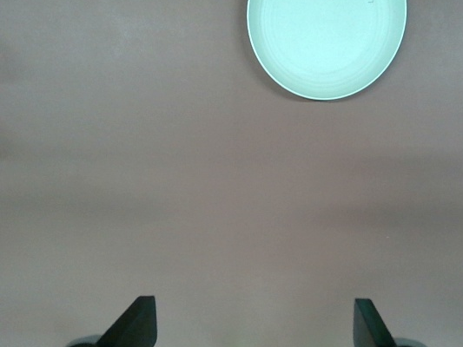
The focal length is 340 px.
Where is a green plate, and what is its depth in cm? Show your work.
Position in the image: (327, 30)
Edges: (249, 36), (401, 36)
Span in the image = 401 - 249 = 152 px
True span ≈ 22.3 cm
Depth = focal length * true span / span in the image = 340 * 22.3 / 152 = 49.9 cm
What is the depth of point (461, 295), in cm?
64.9
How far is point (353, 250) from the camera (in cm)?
61.6
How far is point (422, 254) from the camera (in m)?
0.619
